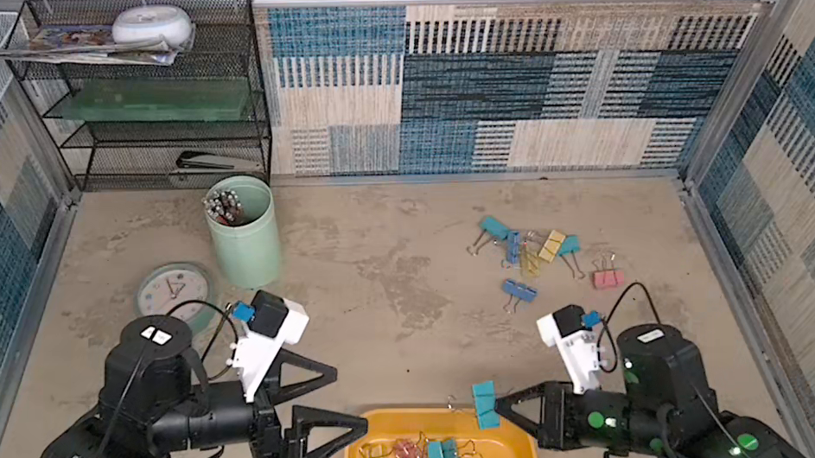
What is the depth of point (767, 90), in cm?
104.7
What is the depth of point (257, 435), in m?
0.56
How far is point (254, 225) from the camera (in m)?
0.97
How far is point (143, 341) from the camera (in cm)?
52.6
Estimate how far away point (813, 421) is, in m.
0.97
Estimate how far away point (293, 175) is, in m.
1.26
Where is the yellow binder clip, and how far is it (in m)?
(377, 457), 0.878 m
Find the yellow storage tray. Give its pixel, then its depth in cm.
(385, 423), 92.3 cm
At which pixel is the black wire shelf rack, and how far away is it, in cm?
(132, 92), 102.2 cm
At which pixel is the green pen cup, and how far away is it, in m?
(241, 210), 0.964 m
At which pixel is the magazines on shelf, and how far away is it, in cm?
(77, 42), 93.6 cm
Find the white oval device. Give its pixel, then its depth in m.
(138, 26), 0.912 m
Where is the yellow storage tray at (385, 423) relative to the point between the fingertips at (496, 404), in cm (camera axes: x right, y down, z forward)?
-11.8, 6.9, 17.6
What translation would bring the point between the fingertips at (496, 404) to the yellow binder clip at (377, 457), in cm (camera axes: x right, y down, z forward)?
-13.1, 10.3, 13.2
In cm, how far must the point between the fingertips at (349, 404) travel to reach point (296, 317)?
11.7
